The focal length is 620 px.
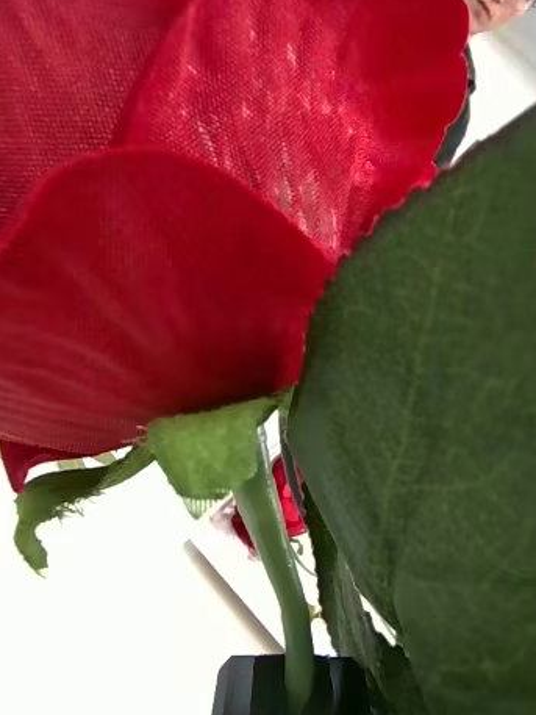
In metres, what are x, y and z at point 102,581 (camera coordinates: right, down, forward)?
(-0.135, 0.182, 0.500)

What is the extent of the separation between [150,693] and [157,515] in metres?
0.182

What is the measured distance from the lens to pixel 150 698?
1.482 ft

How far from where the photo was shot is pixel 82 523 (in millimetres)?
530

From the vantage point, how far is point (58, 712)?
1.301ft

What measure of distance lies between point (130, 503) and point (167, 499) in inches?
2.13

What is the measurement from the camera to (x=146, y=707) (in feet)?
1.454

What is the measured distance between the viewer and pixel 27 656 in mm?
411

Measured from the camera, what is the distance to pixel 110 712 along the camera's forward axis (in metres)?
0.421

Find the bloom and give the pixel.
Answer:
[125,182]

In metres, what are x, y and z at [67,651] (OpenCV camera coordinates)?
(-0.141, 0.208, 0.433)

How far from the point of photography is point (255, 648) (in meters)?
0.566

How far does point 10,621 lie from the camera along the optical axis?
0.420 m
